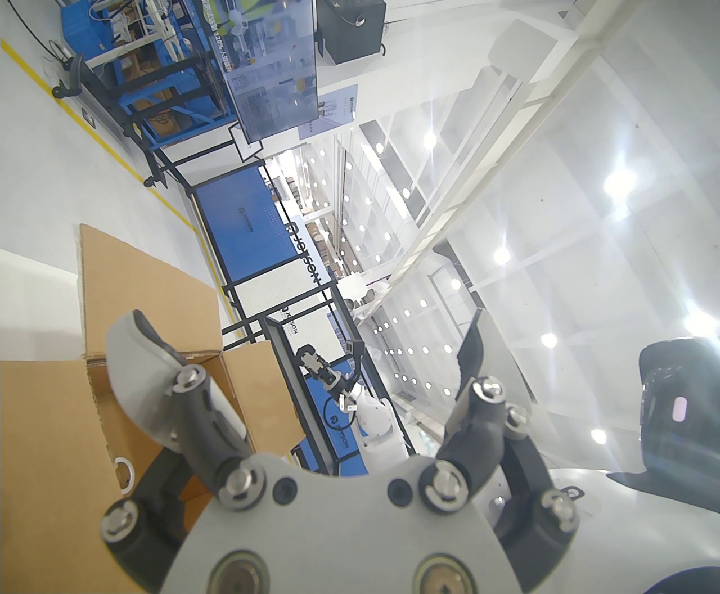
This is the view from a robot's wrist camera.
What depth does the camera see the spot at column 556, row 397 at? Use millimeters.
4754 millimeters.

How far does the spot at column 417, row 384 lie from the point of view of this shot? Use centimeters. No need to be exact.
740 centimeters.

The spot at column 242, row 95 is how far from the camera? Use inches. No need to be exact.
86 inches.

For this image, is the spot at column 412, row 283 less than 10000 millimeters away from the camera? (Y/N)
Y.

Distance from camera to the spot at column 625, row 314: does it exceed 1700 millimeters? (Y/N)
Y.

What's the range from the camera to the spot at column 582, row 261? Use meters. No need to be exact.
3.93 meters.

